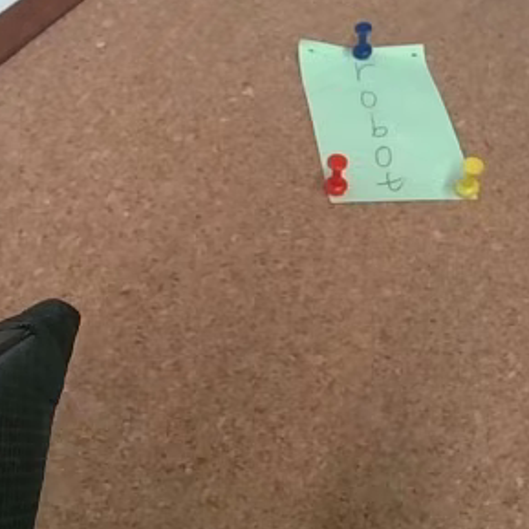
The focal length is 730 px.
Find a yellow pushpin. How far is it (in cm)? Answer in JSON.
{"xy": [467, 185], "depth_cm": 23.8}
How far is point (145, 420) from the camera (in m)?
0.188
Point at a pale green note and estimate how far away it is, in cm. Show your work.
Pixel: (377, 110)
Edges: (314, 122), (450, 117)
Span in pixels = sqrt((450 - 314)^2 + (122 - 117)^2) = 136 px
Real span: about 5.1 cm
Distance = focal length * real span / span in pixels = 730 * 5.1 / 136 = 27.4 cm
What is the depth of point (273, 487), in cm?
18.1
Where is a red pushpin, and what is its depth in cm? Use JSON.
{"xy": [337, 161], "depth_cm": 22.8}
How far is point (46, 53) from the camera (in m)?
0.263
